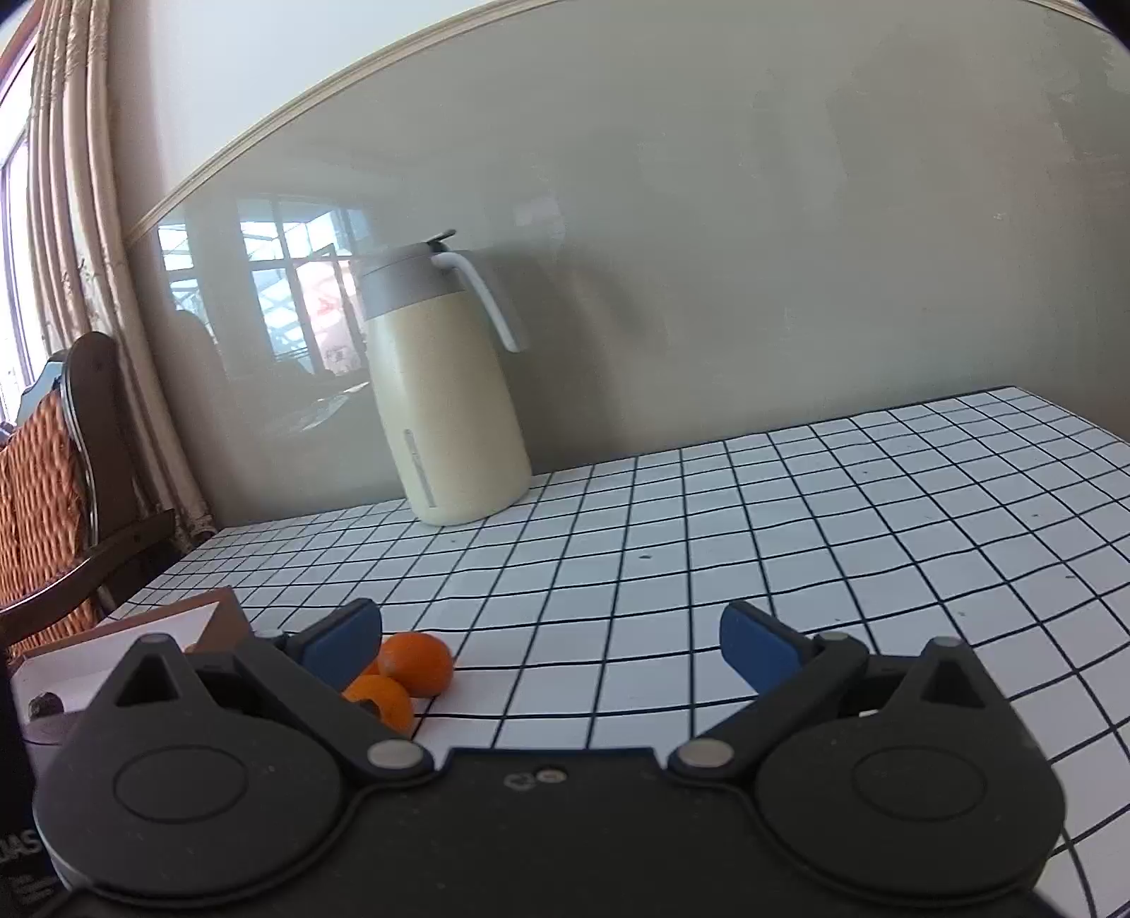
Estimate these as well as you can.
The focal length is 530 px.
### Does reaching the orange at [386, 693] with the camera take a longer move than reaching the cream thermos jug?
No.

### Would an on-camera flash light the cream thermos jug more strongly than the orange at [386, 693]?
No.

